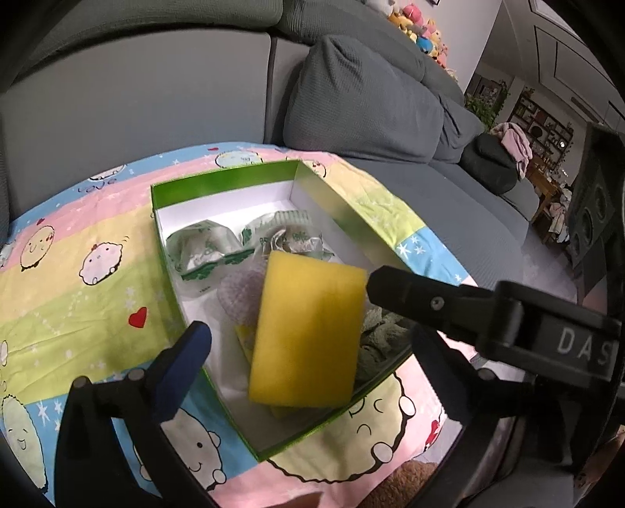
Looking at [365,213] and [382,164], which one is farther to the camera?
[382,164]

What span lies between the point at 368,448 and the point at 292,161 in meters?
0.340

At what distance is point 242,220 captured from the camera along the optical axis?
30.1 centimetres

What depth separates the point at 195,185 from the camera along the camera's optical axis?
9.55 inches

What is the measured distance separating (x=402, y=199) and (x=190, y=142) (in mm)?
514

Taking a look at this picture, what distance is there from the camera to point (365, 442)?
15.9 centimetres

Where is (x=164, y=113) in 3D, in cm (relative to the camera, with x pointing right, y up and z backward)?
(-33.0, 31.1, -38.0)

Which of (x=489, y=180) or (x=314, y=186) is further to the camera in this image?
(x=489, y=180)

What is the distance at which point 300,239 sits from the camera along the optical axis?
0.772ft

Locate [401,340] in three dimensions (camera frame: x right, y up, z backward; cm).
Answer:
(8.5, -8.4, -21.4)

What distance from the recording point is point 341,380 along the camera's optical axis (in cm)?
12.5

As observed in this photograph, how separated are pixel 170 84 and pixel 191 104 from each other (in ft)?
0.251

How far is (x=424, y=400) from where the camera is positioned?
200 mm

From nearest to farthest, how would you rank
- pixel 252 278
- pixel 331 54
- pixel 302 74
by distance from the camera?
pixel 252 278 < pixel 331 54 < pixel 302 74

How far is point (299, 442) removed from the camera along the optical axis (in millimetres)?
151

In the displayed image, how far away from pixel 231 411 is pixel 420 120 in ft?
2.987

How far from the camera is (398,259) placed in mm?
227
